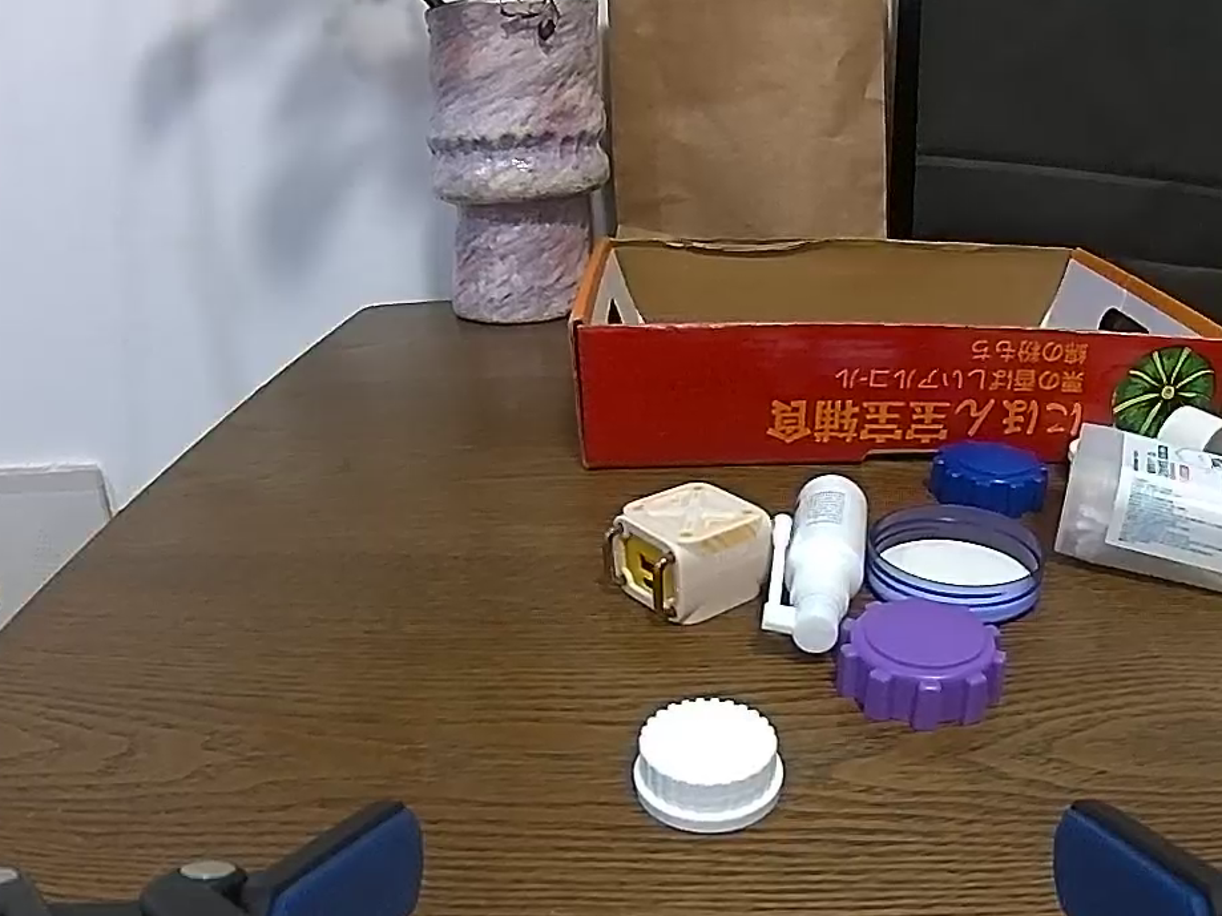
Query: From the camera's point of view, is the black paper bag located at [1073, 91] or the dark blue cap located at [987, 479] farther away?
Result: The farther one is the black paper bag.
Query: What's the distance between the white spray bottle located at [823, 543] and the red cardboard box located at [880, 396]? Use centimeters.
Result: The distance is about 13.6 centimeters.
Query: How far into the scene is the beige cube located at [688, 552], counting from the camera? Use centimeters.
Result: Roughly 33.6 centimeters.
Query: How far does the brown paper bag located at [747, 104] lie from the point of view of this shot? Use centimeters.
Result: It's 67.9 centimeters away.
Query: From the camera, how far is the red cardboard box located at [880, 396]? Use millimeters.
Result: Maybe 460 millimeters.
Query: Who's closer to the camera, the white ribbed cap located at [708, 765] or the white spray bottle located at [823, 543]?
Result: The nearer one is the white ribbed cap.
